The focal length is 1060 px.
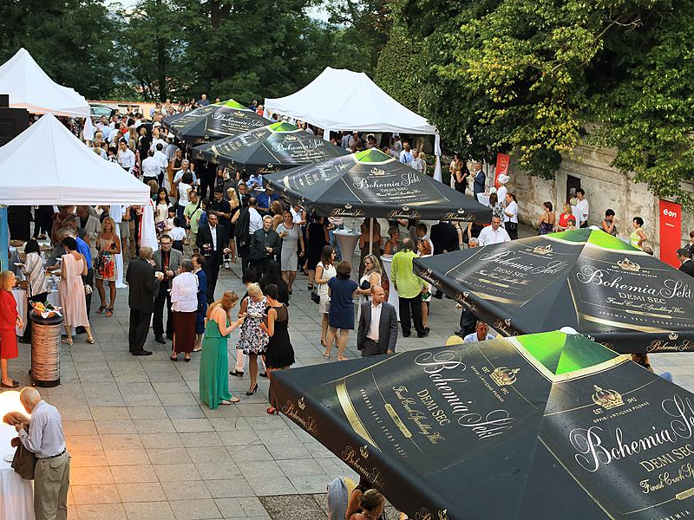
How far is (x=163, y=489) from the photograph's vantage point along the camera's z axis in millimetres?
10800

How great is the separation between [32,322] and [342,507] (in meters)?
6.35

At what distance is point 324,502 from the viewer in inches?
422

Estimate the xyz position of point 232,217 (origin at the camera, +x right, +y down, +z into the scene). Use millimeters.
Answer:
(-2203, -829, 20470)

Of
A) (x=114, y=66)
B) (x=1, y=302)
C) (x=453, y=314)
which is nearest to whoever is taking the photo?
(x=1, y=302)

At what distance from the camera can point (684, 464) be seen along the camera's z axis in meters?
6.11

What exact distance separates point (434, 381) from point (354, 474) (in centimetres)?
510

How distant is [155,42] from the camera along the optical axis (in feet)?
169

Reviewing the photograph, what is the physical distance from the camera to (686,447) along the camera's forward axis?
6259 mm

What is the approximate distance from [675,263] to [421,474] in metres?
15.7

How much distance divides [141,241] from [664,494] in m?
12.9

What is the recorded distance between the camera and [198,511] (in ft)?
33.9

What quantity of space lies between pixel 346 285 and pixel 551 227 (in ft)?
28.2

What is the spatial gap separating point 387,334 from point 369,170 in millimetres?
4732

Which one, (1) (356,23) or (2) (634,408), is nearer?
(2) (634,408)

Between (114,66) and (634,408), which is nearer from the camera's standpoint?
(634,408)

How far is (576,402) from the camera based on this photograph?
20.8 feet

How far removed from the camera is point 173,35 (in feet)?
166

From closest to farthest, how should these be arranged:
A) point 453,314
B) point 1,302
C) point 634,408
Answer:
point 634,408 → point 1,302 → point 453,314

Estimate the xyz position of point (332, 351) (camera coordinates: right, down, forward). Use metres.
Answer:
(-0.21, 1.36, 15.79)

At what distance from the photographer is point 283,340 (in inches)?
531

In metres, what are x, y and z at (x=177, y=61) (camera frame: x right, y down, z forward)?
(-8.40, -9.82, 52.48)

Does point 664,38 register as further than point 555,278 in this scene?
Yes
